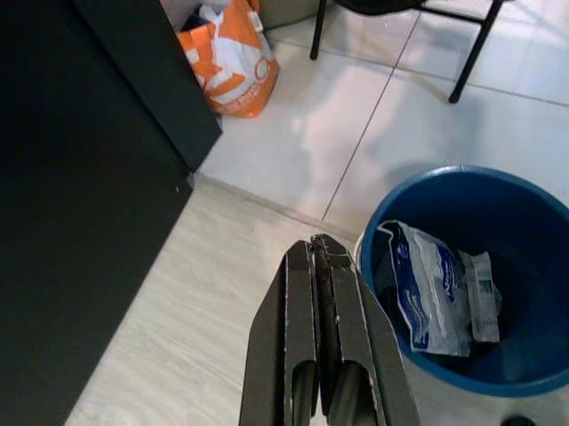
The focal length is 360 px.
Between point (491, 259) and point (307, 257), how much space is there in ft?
2.234

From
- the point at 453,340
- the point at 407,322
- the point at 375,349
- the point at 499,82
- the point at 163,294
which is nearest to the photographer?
the point at 375,349

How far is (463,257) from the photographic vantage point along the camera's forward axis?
2.225 ft

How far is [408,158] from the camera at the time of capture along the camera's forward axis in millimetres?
880

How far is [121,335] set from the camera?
2.612ft

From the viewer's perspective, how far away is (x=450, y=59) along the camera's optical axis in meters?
0.978

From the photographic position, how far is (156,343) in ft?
2.551

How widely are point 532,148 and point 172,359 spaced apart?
0.953 metres

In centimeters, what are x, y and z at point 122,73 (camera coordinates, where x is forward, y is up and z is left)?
(63.3, 25.0, 29.4)

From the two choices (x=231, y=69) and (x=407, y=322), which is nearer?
(x=407, y=322)

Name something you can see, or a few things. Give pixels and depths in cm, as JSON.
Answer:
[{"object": "bin", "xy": [498, 194], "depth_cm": 53.6}]

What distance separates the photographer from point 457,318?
594mm

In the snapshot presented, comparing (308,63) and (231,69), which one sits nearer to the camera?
(231,69)

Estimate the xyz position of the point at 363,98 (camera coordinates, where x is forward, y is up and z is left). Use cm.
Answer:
(96.6, 30.9, -20.4)

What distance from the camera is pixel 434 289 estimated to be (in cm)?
51.7

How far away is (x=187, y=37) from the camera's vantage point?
731mm

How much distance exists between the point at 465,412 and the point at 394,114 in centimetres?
68.7

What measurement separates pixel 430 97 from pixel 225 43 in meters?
0.542
